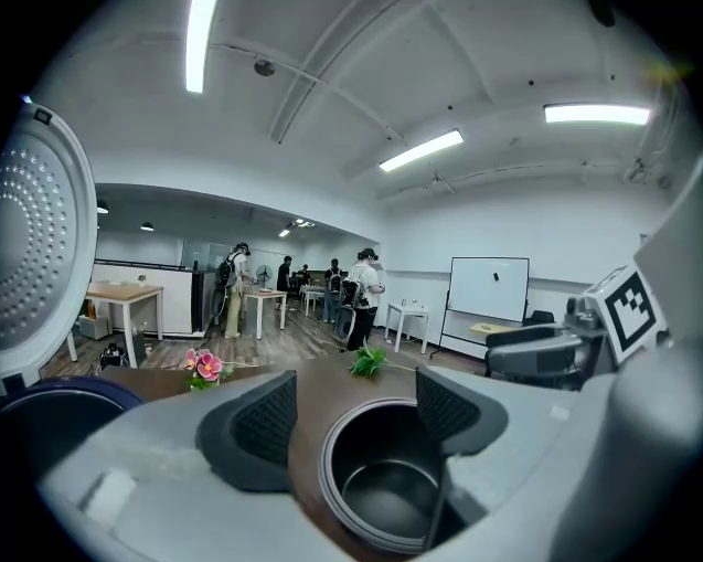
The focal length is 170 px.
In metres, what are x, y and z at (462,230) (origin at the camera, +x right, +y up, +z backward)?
(1.908, 0.892, -2.479)

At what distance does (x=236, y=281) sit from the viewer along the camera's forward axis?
216.9 centimetres

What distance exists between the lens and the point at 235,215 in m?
4.587

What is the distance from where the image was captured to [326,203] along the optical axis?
291.9cm

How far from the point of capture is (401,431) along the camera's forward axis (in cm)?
22.3

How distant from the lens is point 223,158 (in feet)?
5.995

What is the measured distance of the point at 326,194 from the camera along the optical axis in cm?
290.7

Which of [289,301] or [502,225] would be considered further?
[289,301]

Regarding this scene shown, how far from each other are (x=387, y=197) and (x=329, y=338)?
315.3cm

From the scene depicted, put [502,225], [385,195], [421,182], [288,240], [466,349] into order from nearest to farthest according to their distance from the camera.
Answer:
[502,225], [466,349], [421,182], [385,195], [288,240]

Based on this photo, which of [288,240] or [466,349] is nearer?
[466,349]

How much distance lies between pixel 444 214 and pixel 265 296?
11.245 ft

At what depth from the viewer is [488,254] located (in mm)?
2143

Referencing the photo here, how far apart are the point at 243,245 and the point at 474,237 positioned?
367.0cm

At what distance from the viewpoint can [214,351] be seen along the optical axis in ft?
5.455

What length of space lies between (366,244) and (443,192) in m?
2.210

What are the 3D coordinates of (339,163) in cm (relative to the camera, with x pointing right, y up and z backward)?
(-25.0, 230.7, -290.5)

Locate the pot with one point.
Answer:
(390, 478)
